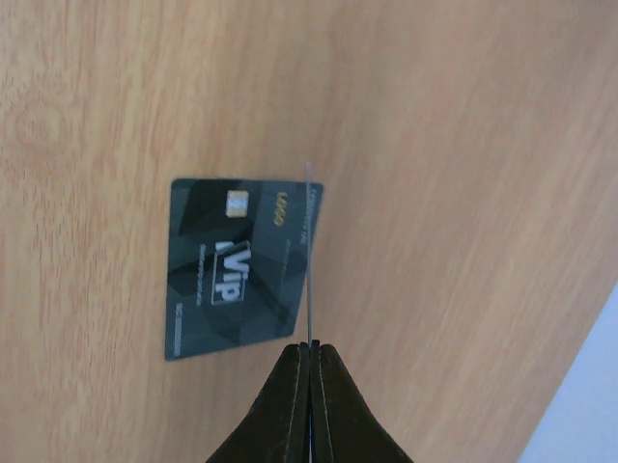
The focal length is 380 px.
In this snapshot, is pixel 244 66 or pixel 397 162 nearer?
pixel 244 66

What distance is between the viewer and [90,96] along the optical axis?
0.390 ft

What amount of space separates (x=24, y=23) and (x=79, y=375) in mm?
128

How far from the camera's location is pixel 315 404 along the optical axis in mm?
64

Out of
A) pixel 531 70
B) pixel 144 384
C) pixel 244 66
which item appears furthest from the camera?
pixel 531 70

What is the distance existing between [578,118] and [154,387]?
0.32 meters

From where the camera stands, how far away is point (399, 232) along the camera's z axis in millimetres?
216

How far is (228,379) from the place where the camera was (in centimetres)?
19.5

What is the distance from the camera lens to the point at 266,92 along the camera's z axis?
5.77 inches

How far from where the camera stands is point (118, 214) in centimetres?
13.7

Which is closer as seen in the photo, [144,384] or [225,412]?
[144,384]

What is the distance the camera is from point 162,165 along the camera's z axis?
138 mm

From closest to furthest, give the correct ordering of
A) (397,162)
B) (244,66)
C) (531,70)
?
1. (244,66)
2. (397,162)
3. (531,70)

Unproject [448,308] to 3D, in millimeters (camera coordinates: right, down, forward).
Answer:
(103, 58, 274)

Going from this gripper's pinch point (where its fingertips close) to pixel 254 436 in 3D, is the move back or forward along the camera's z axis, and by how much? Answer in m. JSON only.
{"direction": "back", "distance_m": 0.042}

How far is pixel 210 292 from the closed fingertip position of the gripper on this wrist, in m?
0.09

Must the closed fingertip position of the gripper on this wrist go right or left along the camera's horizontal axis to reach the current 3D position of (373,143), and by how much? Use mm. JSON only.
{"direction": "right", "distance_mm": 31}

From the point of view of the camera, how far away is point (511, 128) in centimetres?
23.1

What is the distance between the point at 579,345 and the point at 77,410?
1.765ft

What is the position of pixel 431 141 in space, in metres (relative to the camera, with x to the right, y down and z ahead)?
(0.066, -0.046, 0.201)

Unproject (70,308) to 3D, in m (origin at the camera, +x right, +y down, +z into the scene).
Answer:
(-0.088, 0.030, 0.141)

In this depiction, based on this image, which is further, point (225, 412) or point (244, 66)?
point (225, 412)

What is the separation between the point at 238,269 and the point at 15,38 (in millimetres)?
110

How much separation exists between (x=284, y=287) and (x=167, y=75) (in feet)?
0.35

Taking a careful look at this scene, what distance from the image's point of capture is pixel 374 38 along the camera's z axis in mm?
161

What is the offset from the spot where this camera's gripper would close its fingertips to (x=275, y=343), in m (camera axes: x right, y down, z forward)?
(-0.017, 0.027, 0.106)

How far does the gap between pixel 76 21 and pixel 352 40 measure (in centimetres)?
10.0
